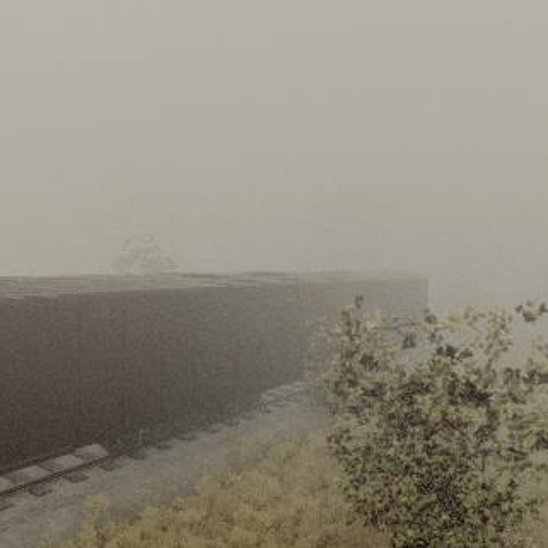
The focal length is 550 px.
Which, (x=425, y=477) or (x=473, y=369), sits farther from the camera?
(x=473, y=369)

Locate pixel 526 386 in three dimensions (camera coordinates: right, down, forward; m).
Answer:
(3.99, 1.85, 9.18)

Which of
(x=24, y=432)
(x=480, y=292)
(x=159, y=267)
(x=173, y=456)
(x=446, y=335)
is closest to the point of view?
(x=24, y=432)

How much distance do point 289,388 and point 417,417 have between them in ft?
45.3

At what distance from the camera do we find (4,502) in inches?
449

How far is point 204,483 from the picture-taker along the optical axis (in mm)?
13923

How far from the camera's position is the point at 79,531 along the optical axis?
11.1m

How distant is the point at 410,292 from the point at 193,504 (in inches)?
745

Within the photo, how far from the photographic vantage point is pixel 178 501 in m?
13.0

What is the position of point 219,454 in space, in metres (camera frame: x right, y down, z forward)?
(-1.68, 5.41, 15.81)

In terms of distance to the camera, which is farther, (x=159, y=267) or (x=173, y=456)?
(x=159, y=267)

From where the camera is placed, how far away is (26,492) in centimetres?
1210

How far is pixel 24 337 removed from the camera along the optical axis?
1091 centimetres

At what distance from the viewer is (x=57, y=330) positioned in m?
11.6

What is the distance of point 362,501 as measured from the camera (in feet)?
33.3

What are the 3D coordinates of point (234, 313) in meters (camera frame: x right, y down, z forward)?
(-1.30, 1.27, 16.87)

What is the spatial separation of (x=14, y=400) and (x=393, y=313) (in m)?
20.1

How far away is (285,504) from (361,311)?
12.1 m

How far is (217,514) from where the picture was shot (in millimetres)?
12839

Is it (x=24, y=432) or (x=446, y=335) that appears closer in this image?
(x=24, y=432)

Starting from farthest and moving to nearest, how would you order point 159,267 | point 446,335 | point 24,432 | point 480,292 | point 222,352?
point 480,292 > point 446,335 > point 159,267 > point 222,352 > point 24,432
